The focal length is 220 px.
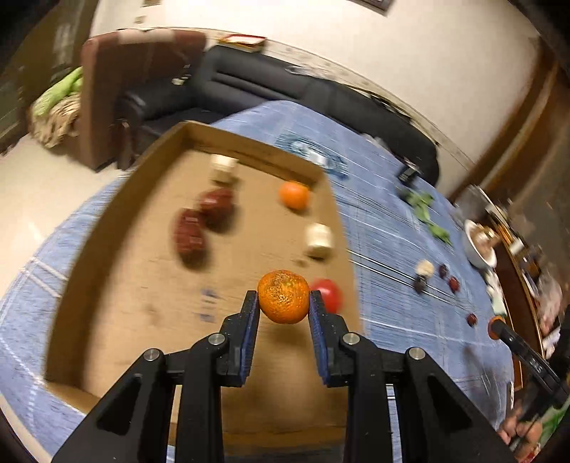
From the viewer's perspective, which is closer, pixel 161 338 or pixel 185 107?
pixel 161 338

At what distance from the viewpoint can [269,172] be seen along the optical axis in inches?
11.32

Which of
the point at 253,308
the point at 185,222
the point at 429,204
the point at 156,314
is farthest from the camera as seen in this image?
the point at 429,204

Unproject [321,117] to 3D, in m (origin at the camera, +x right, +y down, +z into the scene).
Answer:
(0.118, -0.379, 0.598)

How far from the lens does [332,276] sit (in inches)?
8.10

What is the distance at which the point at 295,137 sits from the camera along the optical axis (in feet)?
1.396

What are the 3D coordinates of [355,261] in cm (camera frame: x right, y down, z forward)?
(8.6, 2.7, 25.5)

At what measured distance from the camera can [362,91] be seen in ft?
3.771

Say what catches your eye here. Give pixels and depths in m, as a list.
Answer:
- dark sofa (285, 89): 1.114 m
- brown chair (132, 82): 0.818 m
- red fruit (330, 294): 0.172 m
- cardboard tray (118, 278): 0.129 m

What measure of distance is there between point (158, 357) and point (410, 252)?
365 mm

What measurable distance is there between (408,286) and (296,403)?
0.729ft

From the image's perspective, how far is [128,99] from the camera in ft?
2.643

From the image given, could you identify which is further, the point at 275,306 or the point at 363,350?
the point at 275,306

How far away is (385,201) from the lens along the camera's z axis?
39.9 centimetres

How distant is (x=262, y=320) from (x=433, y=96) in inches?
68.88

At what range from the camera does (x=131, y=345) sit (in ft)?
0.353

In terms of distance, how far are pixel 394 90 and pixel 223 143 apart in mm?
1510

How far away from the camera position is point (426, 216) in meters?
0.451
